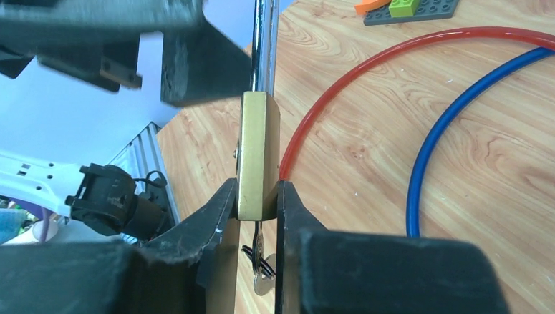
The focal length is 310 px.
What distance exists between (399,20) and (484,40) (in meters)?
0.126

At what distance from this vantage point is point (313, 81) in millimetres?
496

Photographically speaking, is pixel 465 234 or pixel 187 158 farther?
pixel 187 158

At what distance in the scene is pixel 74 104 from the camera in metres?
0.636

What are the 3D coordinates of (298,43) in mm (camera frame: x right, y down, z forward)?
(39, -212, 572)

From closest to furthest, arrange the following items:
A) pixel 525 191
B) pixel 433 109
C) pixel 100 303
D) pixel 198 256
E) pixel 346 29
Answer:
pixel 100 303
pixel 198 256
pixel 525 191
pixel 433 109
pixel 346 29

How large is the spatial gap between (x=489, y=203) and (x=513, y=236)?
3.3 cm

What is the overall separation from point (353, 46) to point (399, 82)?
0.120m

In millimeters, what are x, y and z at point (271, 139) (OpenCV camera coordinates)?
(-2, -7, 112)

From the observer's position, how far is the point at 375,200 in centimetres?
34.3

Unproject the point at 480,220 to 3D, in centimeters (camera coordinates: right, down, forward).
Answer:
(18.2, 5.7, 28.1)

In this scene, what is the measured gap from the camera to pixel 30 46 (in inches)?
4.54

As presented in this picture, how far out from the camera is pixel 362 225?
0.337 m

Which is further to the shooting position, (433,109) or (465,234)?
(433,109)

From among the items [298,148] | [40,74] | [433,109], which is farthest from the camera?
[40,74]

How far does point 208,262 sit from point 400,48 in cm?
43.5

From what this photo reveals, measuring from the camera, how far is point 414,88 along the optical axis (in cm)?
38.8

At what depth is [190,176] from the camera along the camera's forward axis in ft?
1.790

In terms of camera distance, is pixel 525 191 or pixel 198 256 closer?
pixel 198 256

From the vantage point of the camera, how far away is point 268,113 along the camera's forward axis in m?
0.110

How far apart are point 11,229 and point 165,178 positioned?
1.828ft

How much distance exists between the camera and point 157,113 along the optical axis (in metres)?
0.732

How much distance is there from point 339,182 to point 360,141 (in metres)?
0.059
